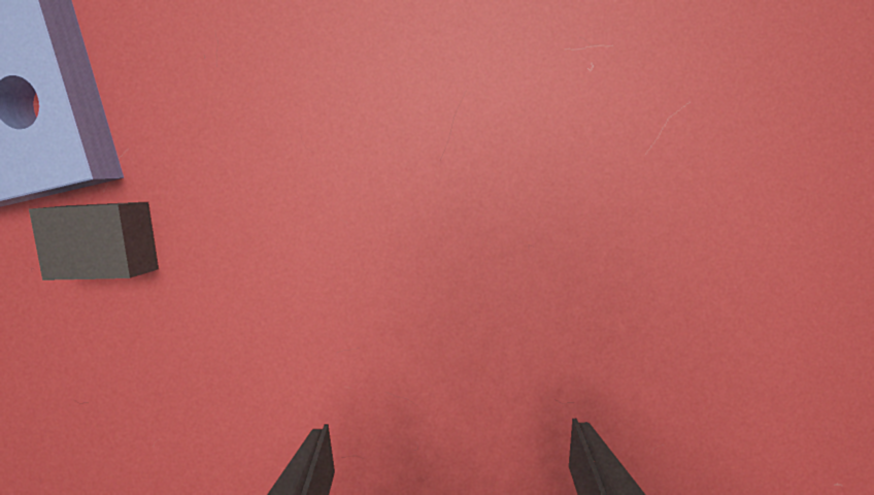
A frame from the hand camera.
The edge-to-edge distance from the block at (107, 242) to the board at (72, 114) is 0.005 m.
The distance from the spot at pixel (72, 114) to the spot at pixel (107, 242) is 0.042 m.
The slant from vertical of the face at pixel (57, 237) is 90°.
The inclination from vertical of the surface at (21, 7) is 90°.
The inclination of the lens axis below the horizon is 78°.
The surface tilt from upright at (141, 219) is 0°.
